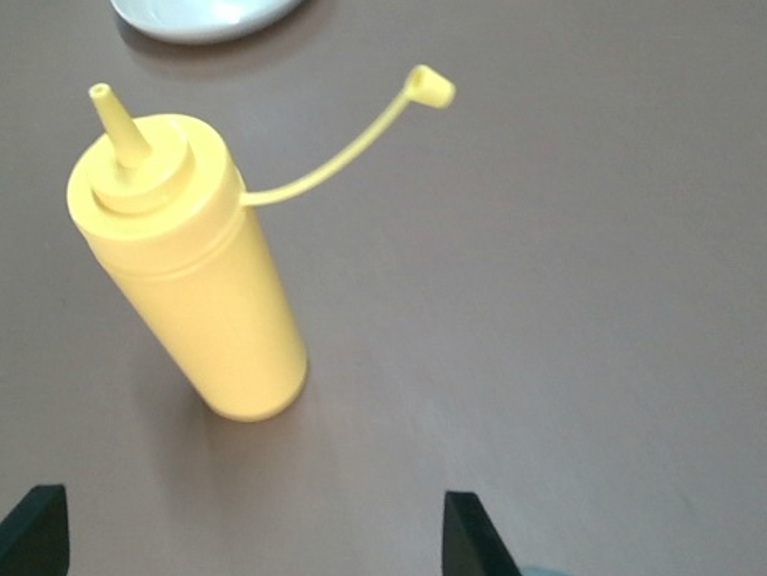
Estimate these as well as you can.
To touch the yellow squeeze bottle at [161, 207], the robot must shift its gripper 3.6 centimeters to the left, 7.5 centimeters up and 6.1 centimeters forward.
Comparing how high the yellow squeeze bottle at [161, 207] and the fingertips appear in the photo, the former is higher.
